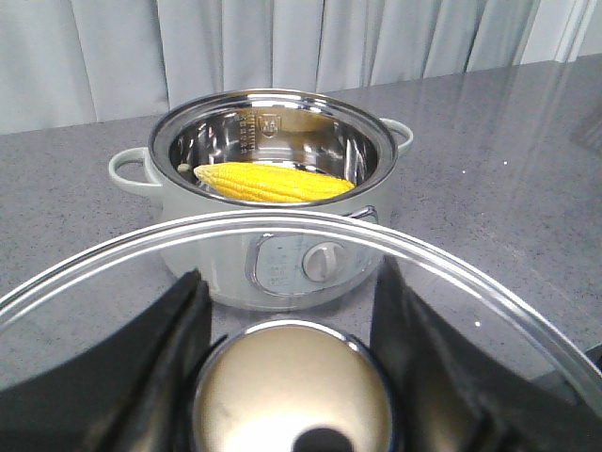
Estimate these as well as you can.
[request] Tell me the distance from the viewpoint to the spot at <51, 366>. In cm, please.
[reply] 38.2
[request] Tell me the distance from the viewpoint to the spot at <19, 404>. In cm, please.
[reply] 6.3
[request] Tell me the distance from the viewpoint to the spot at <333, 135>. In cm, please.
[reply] 52.5
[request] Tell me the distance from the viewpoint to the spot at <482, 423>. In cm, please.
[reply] 6.8
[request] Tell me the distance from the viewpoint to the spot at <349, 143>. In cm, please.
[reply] 50.7
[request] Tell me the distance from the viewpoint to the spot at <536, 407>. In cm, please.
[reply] 6.8
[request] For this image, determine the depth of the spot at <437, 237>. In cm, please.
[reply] 54.8
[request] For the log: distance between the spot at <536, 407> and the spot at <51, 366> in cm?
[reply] 40.8
